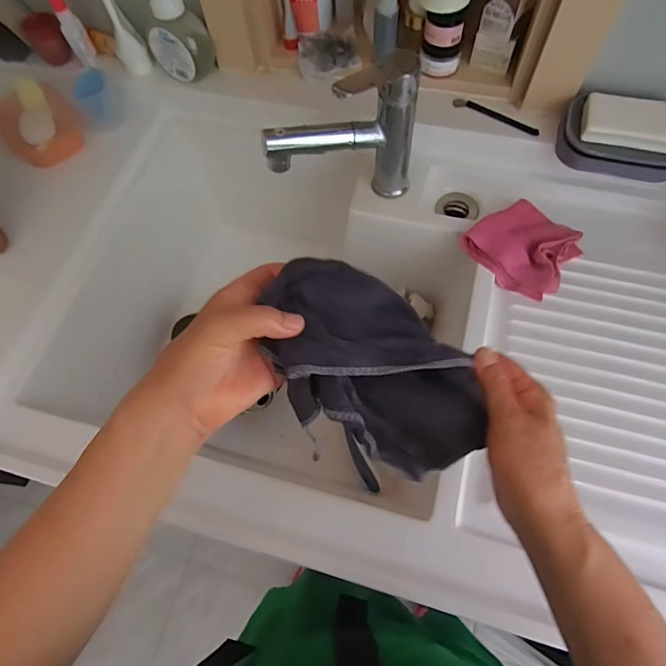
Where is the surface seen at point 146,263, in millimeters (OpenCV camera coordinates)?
(-296, -110, 703)

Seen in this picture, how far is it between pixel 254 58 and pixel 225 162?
0.175 m

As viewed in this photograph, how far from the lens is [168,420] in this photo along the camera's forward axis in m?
0.287

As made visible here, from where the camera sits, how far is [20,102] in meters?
0.652

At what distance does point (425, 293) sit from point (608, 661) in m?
0.518

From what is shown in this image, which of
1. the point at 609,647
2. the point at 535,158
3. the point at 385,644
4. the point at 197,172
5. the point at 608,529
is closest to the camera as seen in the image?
the point at 609,647

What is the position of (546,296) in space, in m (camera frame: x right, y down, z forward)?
(0.270, -0.045, 0.558)

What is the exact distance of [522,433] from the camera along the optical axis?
287 millimetres

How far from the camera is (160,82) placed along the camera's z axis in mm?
687

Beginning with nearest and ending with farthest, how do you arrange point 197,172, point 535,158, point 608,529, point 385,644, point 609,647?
point 609,647
point 385,644
point 608,529
point 535,158
point 197,172

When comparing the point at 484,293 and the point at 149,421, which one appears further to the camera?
the point at 484,293

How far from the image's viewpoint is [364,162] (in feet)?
2.069

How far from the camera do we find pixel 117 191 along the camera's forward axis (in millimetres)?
655

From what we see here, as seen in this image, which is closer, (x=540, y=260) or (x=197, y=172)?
(x=540, y=260)

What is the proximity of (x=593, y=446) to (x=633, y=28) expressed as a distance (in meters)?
0.653

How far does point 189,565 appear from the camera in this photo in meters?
1.293

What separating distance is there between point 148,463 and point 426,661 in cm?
25.2

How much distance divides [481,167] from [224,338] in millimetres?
510

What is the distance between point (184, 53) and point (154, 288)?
0.347 meters

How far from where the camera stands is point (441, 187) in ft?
2.154

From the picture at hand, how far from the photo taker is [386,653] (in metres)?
0.326

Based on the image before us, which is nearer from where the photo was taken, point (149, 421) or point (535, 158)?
point (149, 421)

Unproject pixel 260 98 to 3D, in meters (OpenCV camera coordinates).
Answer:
(-0.116, -0.377, 0.712)
